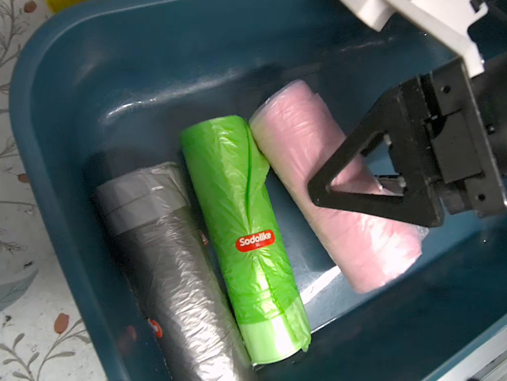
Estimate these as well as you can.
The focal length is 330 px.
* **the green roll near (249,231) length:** 143 millimeters
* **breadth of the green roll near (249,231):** 41 millimeters
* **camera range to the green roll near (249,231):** 200 millimeters
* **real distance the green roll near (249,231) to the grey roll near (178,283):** 49 millimeters
